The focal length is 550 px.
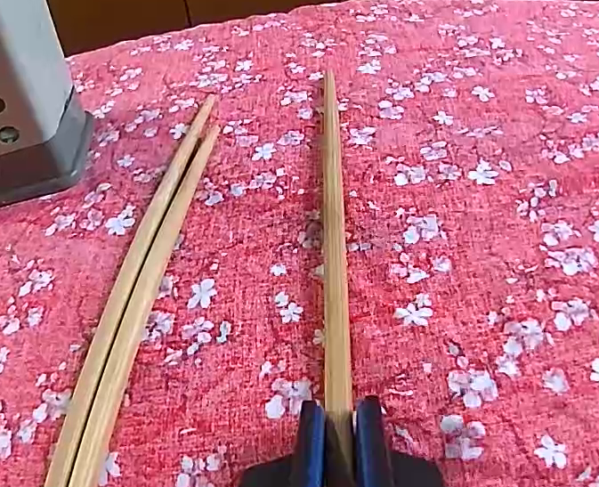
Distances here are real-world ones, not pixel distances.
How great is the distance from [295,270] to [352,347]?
1.33 inches

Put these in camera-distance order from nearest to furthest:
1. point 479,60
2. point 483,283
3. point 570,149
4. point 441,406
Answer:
1. point 441,406
2. point 483,283
3. point 570,149
4. point 479,60

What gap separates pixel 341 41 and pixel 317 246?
0.500 ft

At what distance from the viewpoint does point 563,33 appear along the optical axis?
0.276 metres

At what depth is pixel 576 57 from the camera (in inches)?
10.00

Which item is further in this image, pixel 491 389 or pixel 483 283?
pixel 483 283

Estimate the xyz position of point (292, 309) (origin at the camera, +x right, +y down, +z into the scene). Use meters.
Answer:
(-0.002, 0.019, 0.157)

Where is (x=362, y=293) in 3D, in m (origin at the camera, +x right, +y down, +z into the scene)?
(0.018, 0.014, 0.158)

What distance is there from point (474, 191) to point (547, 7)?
20.6 centimetres

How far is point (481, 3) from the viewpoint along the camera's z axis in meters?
0.310

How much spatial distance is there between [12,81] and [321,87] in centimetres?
13.5

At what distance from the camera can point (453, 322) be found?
147 millimetres

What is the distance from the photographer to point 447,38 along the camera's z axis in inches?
10.79

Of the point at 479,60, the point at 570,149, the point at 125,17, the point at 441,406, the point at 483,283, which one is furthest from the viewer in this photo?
the point at 125,17

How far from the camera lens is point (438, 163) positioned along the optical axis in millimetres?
198

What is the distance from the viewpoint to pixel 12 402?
0.475 feet

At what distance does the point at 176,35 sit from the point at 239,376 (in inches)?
9.43

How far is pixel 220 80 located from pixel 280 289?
140 mm

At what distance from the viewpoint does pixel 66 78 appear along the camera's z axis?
225mm

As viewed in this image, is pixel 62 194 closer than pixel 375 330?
No

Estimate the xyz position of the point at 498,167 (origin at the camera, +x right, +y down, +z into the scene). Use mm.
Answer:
(73, -29, 193)

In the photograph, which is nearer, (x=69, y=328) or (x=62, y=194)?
(x=69, y=328)

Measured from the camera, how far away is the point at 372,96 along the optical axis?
0.773ft
